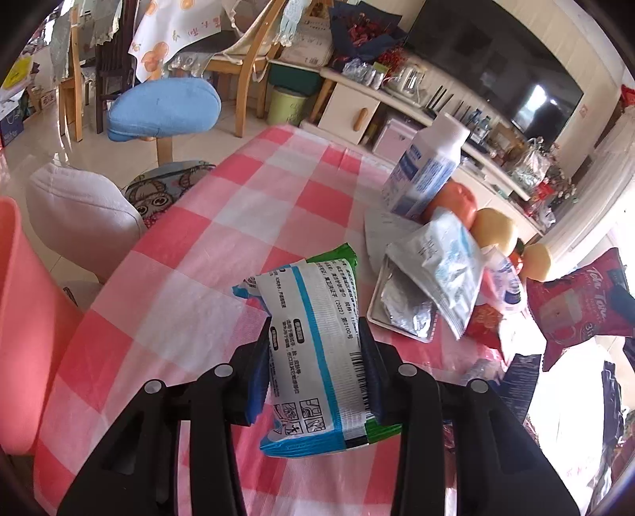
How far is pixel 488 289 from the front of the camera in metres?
0.26

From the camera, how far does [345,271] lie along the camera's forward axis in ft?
0.41

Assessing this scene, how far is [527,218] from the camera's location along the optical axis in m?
1.20

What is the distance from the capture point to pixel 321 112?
115.3cm

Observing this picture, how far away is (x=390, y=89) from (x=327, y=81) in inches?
13.05

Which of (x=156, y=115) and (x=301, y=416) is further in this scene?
(x=156, y=115)

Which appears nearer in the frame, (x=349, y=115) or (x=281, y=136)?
(x=281, y=136)

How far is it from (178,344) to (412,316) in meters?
0.17

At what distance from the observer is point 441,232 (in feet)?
0.66

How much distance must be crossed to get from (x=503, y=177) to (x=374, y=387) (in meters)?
1.60

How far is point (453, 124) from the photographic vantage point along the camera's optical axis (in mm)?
191

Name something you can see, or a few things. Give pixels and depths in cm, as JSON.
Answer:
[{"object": "foil tray", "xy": [401, 306], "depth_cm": 18.2}, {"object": "white pouch", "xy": [445, 269], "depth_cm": 18.5}, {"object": "pink checked tablecloth", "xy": [222, 222], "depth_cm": 19.2}, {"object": "milk bottle", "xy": [425, 174], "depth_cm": 23.4}]

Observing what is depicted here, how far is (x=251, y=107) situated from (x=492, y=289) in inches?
65.99

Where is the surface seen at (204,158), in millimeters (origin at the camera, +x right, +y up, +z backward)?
(-522, 472, -949)

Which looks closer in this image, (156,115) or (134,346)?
(134,346)

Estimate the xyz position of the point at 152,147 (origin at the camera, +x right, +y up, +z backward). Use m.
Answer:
(-0.823, 0.571, -0.901)

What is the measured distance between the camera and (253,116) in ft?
4.35

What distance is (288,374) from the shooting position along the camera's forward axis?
0.09 m
